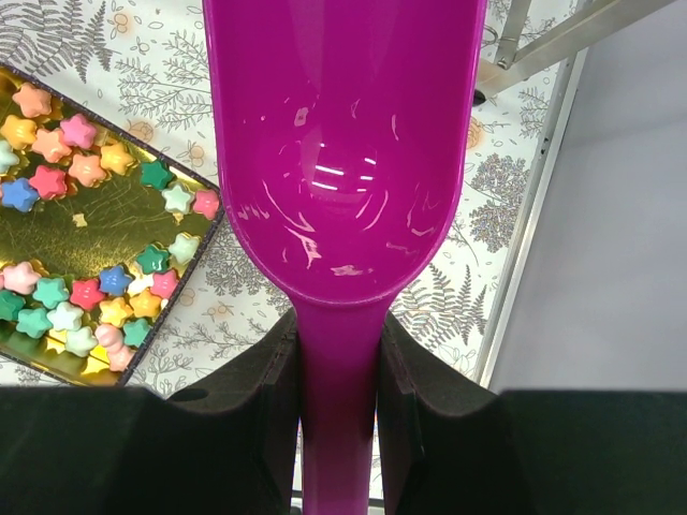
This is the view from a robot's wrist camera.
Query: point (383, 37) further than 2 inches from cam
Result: Yep.
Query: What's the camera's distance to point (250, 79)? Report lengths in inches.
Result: 4 inches.
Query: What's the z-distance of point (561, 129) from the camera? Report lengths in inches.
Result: 16 inches.
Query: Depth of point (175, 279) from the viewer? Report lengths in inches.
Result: 13 inches.
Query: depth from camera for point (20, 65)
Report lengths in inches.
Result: 12 inches.
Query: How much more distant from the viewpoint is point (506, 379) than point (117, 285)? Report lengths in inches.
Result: 4 inches.
